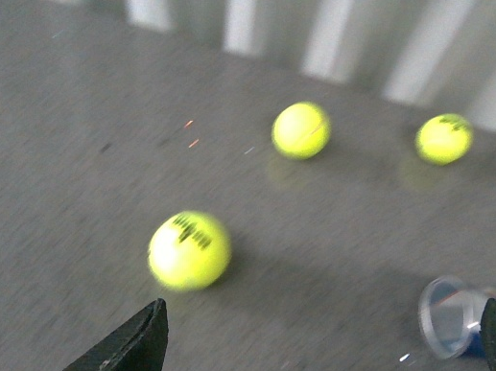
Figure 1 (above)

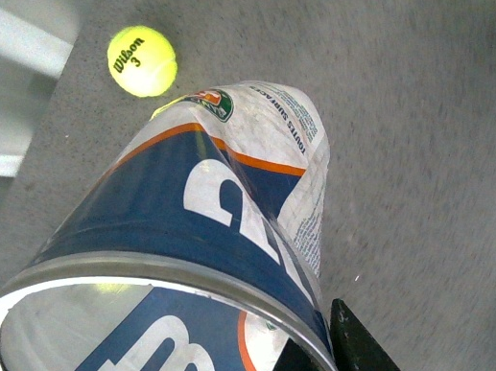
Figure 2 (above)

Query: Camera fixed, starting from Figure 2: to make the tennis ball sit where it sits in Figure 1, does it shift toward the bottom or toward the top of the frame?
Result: Toward the bottom.
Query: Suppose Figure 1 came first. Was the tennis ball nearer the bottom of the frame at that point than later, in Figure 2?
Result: Yes.
